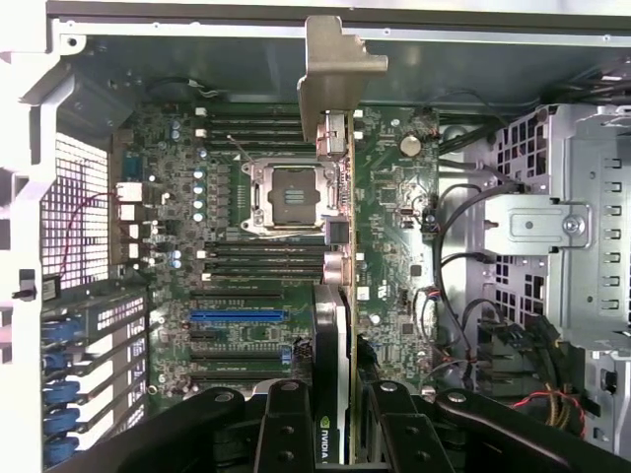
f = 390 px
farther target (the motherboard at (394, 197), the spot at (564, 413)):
motherboard at (394, 197)
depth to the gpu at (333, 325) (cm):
13
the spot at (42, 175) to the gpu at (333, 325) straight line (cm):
22
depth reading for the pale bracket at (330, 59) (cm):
12
